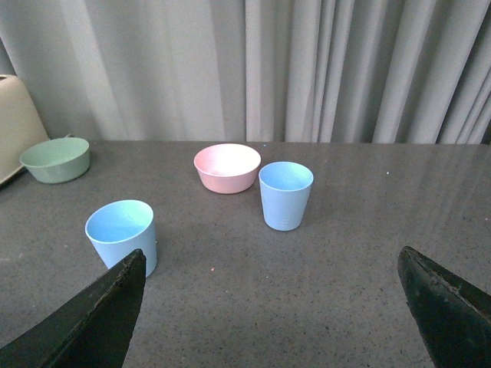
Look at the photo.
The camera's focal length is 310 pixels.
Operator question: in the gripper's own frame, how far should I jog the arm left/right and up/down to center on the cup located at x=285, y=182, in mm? Right by 53 millimeters, down by 161 millimeters.
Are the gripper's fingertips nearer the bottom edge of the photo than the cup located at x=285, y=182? Yes.
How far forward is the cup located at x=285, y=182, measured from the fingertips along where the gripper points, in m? 0.34 meters.
